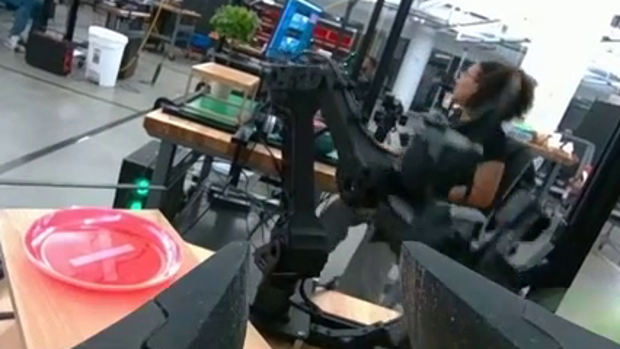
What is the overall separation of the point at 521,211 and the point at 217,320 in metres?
0.427

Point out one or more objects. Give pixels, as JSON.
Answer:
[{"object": "person", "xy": [482, 119]}]

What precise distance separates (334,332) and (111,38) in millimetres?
5161

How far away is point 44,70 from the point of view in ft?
16.597

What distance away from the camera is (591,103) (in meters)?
4.820

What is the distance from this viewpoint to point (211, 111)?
6.786 ft

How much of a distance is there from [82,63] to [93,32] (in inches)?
15.40

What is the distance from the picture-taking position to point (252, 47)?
2.402m

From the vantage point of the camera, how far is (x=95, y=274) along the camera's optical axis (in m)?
0.442

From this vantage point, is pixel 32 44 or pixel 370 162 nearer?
pixel 370 162

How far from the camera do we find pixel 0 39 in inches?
214.57

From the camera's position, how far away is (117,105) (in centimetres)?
480.4

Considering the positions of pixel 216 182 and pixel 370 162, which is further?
pixel 216 182

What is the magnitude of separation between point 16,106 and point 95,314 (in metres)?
4.202

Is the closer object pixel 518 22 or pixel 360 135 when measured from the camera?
pixel 360 135

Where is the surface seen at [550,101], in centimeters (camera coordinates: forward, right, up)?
(485.7, 242.8, 74.1)

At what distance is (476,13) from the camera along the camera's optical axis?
484.4 centimetres

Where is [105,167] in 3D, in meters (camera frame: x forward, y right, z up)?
(3.279, -1.454, 0.046)
